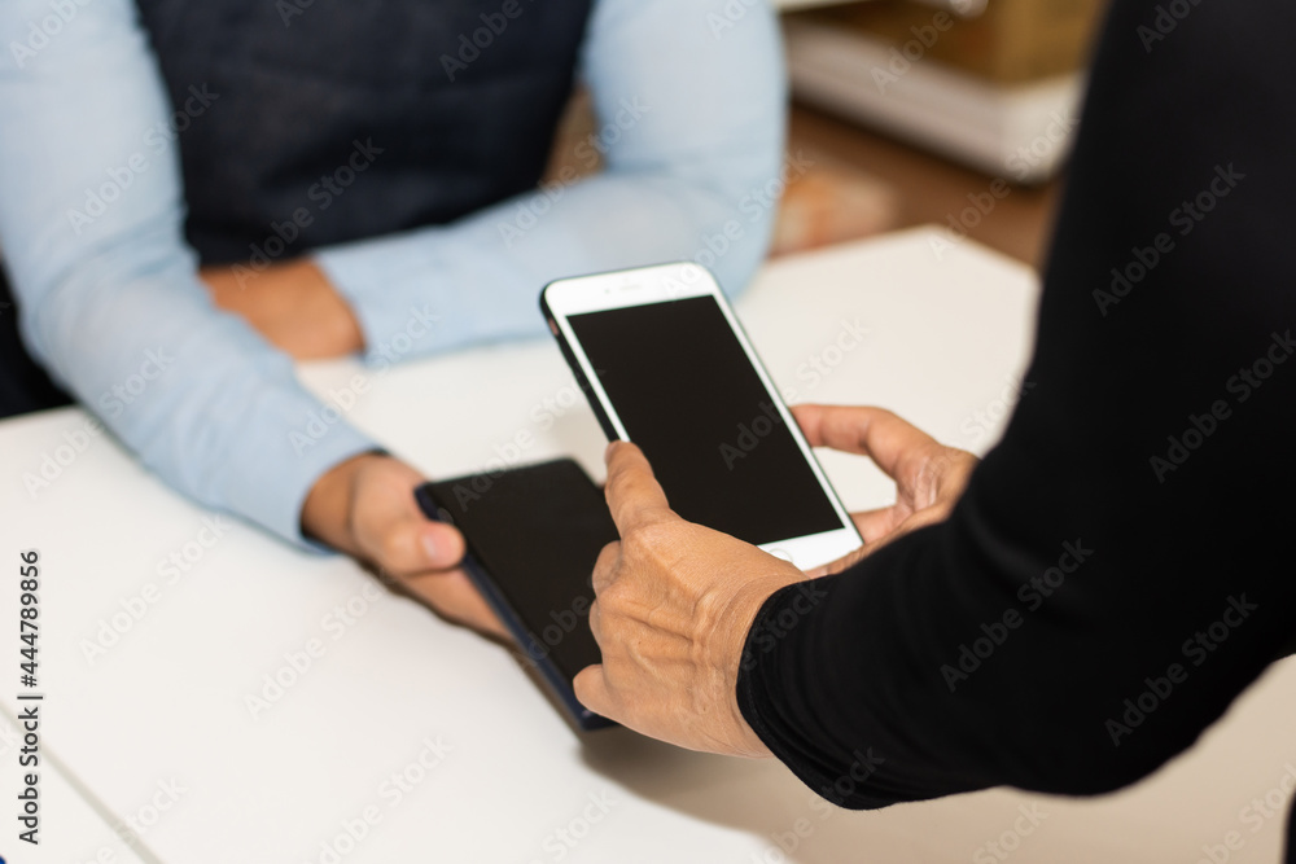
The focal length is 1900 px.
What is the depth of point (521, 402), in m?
0.919
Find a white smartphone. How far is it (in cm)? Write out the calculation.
Pixel: (699, 406)
Edge pixels: (582, 276), (831, 558)
Span in the image = √((831 - 582)² + (558 - 276)²) = 376 px
Physical span ≈ 15.3 cm
Depth = focal length × physical span / span in the image = 1900 × 15.3 / 376 = 77.3 cm
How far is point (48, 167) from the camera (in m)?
0.892
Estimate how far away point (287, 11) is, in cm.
100.4
